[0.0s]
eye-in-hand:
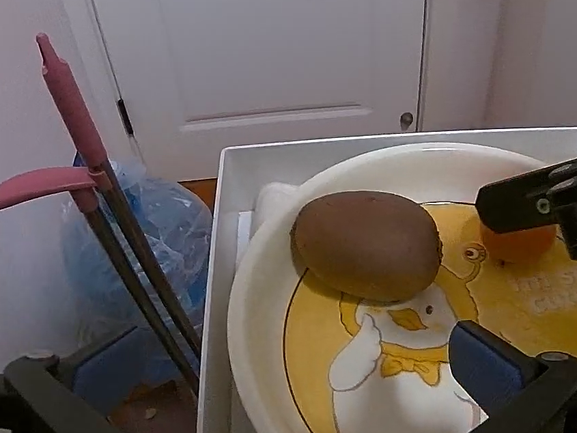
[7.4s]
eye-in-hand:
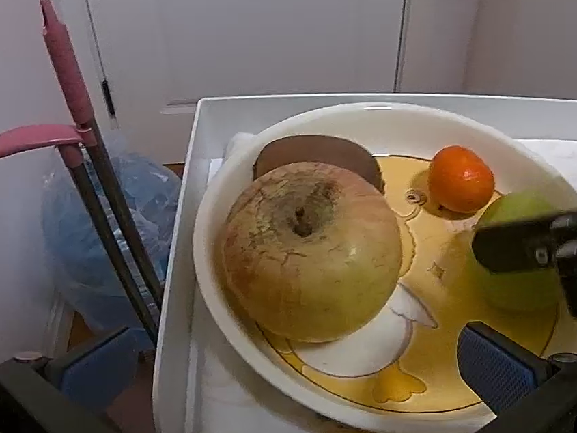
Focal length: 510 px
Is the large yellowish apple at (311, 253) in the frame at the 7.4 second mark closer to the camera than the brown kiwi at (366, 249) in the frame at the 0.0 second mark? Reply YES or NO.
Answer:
YES
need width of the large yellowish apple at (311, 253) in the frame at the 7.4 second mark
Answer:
0.071 metres
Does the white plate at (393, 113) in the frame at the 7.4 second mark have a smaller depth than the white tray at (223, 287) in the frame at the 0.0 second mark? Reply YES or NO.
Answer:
NO
